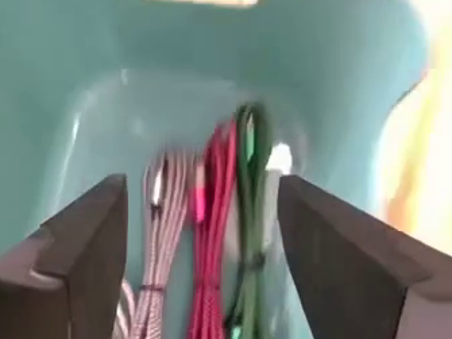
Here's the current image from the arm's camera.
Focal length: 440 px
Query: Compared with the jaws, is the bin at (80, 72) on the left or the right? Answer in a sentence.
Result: Relative to the gripper, the bin is on the left.
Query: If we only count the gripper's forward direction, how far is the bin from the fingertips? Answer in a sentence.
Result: The fingertips would draw level with the bin after a forward move of 0.160 meters.
